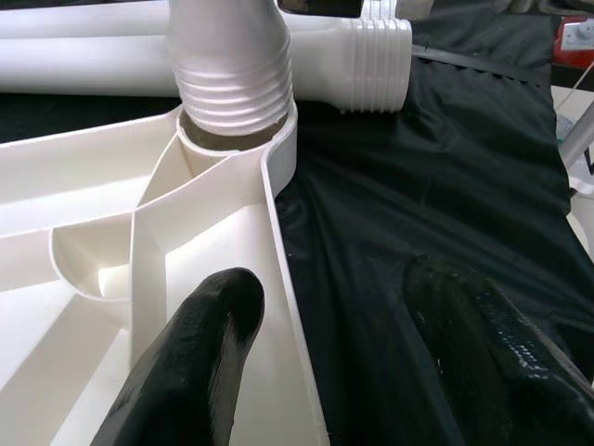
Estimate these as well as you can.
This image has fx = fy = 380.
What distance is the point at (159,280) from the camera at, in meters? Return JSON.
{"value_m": 0.153}
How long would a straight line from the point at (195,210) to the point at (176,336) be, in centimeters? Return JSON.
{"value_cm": 10.2}
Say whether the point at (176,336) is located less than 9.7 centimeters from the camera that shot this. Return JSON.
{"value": true}
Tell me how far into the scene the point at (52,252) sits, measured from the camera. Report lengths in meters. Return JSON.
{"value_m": 0.139}
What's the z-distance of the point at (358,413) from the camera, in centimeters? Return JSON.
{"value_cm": 12.5}
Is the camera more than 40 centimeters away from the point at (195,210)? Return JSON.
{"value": false}
